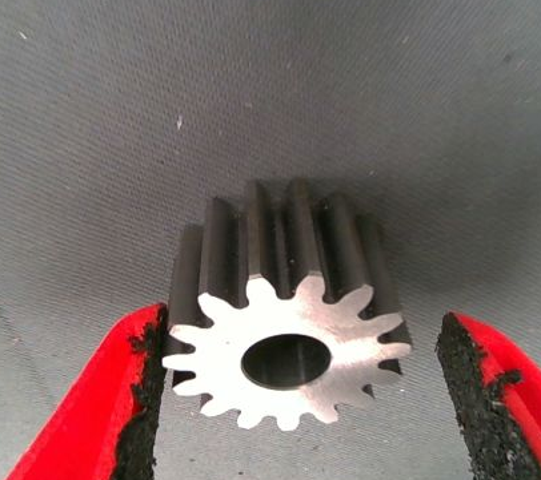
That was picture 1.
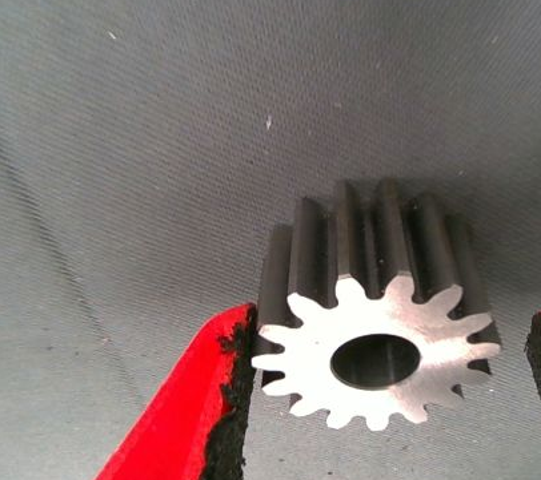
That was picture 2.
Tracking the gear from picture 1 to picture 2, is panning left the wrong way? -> yes
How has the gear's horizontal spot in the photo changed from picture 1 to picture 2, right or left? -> right
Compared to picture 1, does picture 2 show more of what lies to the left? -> yes
